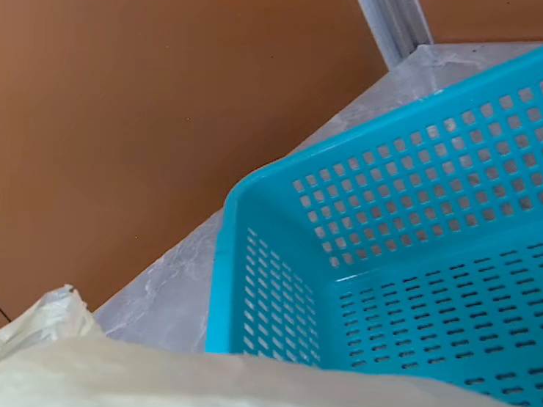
**Question:** Work out how far the point at [111, 4] is from the camera's viewpoint. Roughly is fine.
**Answer:** 55cm

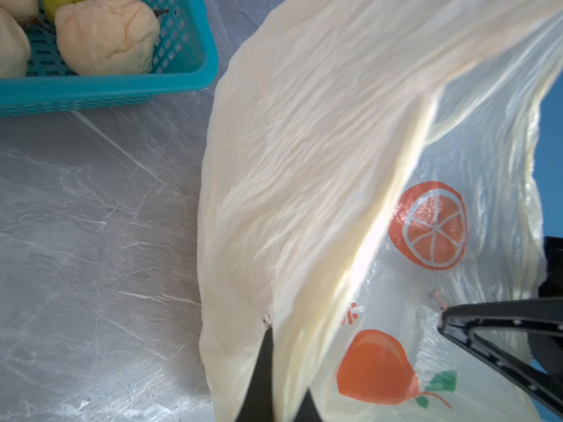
**Question:** Work out how far the point at [36, 220] is from the camera's viewpoint. Roughly is fine.
**Answer:** 21cm

